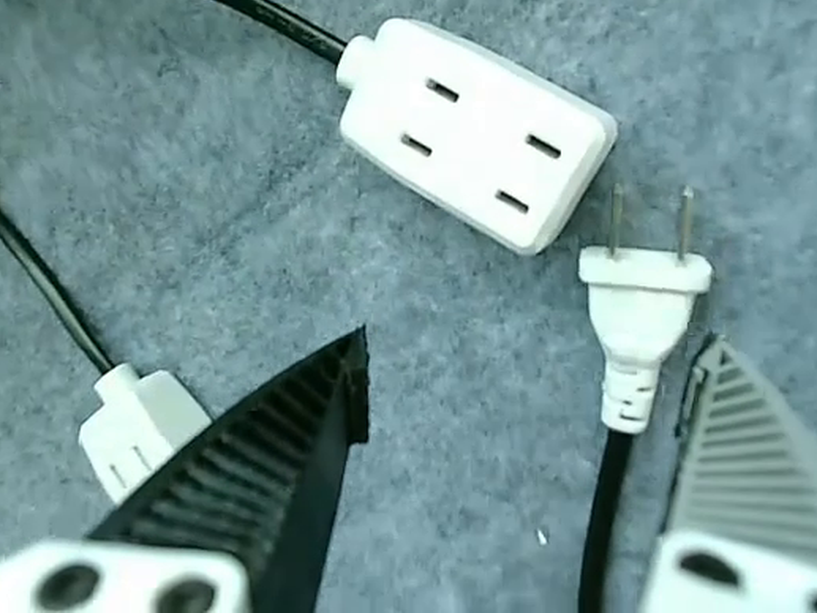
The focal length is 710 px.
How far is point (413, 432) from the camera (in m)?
0.183
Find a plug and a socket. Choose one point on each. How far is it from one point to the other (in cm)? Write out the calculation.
Plug: pixel (643, 307), depth ≈ 14.3 cm
Socket: pixel (482, 154), depth ≈ 13.7 cm
Offset in the image plane ≈ 4.4 cm
Depth offset = 14.3 - 13.7 = 0.6 cm
Straight-line distance = √(offset in the image plane² + depth offset²) = √(4.4² + 0.6²) = 4.4 cm
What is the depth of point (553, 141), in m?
0.132
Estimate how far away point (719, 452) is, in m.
0.091
